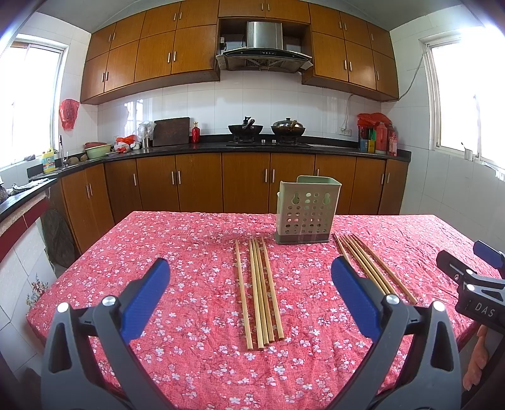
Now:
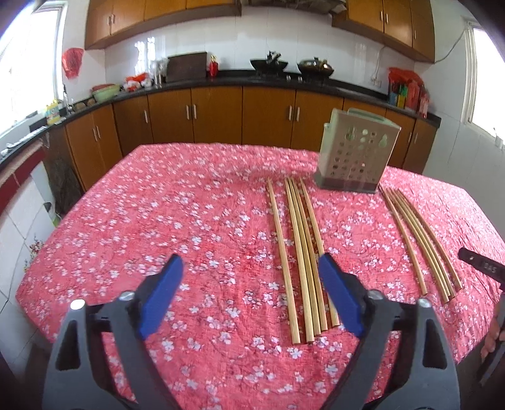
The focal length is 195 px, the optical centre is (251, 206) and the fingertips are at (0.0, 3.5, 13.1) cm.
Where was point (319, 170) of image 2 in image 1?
[277, 230]
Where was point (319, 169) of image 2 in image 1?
[277, 229]
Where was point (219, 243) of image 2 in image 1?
[197, 287]
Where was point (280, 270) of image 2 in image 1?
[240, 303]
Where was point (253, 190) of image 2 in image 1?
[224, 249]
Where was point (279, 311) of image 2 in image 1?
[238, 329]
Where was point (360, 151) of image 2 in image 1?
[306, 210]
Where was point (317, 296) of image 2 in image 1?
[266, 319]
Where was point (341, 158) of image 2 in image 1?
[291, 218]
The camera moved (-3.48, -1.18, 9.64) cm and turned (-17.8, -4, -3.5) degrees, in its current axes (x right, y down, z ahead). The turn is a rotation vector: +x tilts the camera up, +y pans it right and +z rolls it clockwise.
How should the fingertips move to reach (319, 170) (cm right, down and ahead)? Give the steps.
Match in image 1: (277, 230)
Lens distortion: too large to triangulate
Estimated depth ≈ 34.0 cm
Right of the camera ≈ 12.6 cm
Down from the camera ≈ -6.5 cm
From the fingertips = (right, down, depth) - fingertips = (12.6, -6.5, 34.0) - (0.0, 3.5, 13.1) = (12.6, -10.0, 20.9) cm
Would closing now pinch that exact spot? no
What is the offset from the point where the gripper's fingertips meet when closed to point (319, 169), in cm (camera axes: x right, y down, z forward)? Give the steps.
Match in image 1: (277, 229)
Lens distortion: too large to triangulate
Estimated depth ≈ 34.1 cm
Right of the camera ≈ 12.6 cm
Down from the camera ≈ -6.7 cm
From the fingertips = (right, down, depth) - fingertips = (12.6, -6.7, 34.1) - (0.0, 3.5, 13.1) = (12.6, -10.2, 21.0) cm
Would closing now pinch that exact spot? no
